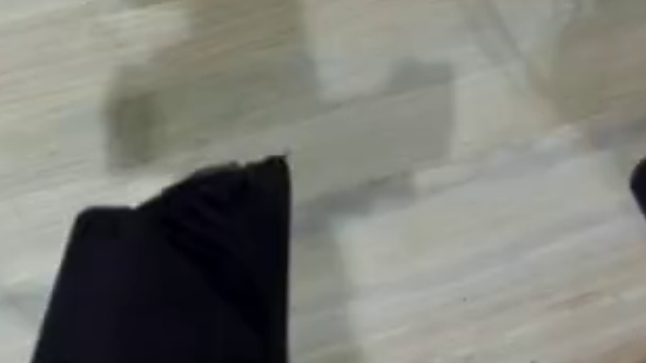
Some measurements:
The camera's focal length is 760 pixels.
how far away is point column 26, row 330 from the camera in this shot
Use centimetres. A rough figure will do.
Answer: Close to 43 centimetres.
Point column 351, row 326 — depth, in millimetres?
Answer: It's 469 millimetres away.
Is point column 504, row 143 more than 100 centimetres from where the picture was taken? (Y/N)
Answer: N
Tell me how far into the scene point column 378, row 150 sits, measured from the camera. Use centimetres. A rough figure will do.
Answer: It's 45 centimetres away.
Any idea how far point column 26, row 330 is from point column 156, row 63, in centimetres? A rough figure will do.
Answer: Around 17 centimetres.
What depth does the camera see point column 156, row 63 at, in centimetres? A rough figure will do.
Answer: It's about 41 centimetres away.
